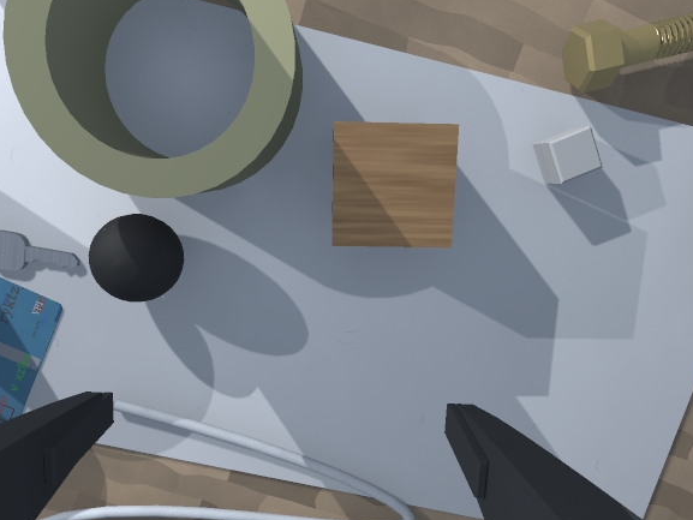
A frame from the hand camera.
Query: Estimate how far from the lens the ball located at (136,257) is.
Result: 203 millimetres.
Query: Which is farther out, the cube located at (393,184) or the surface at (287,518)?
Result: The surface at (287,518).
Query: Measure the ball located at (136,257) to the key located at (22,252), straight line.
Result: 77 millimetres.
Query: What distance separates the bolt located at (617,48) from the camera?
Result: 207 millimetres.
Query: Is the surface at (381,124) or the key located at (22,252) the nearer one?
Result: The surface at (381,124).
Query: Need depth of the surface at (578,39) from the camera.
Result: 212 millimetres.
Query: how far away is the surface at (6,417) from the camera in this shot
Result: 253 millimetres.
